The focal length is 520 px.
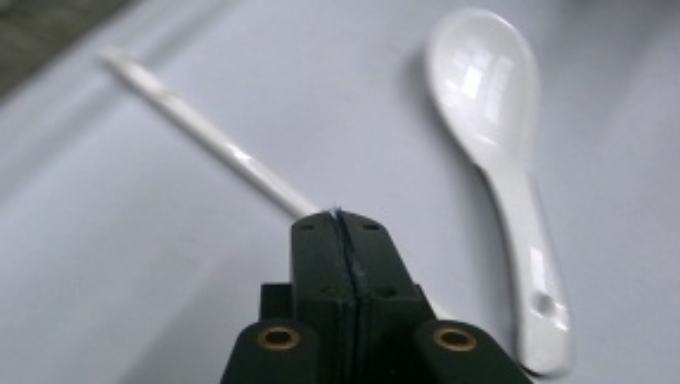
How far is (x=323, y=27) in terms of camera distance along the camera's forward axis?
0.737 ft

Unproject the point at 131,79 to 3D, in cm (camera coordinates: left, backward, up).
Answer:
(7.9, -19.0, 4.2)

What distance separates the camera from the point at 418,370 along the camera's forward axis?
0.232 ft

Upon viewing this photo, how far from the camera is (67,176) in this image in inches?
6.44

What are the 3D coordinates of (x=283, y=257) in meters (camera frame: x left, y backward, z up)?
(0.019, -0.164, -0.021)

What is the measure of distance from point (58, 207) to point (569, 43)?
22.6 centimetres

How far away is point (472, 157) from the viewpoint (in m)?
0.188

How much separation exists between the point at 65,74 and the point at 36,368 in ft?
0.358

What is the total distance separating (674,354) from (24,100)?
23.6 cm

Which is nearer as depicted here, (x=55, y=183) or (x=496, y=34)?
(x=55, y=183)

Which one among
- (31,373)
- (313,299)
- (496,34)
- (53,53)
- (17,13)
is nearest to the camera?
(313,299)

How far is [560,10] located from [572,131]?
0.075 m

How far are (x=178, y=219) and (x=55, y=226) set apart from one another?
38mm

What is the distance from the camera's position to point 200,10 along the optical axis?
217 millimetres

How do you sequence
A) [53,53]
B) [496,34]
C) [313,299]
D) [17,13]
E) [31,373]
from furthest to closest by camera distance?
[496,34] → [53,53] → [17,13] → [31,373] → [313,299]

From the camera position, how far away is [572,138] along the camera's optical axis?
0.709 feet

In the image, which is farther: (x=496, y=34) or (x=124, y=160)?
(x=496, y=34)

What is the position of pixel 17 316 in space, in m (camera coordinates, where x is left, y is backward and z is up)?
(0.093, -0.137, -0.036)

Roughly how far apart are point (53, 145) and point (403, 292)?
0.143 meters

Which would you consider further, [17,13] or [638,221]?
[638,221]

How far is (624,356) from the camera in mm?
169

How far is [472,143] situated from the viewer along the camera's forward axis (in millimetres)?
191

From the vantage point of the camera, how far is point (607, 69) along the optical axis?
0.242 m
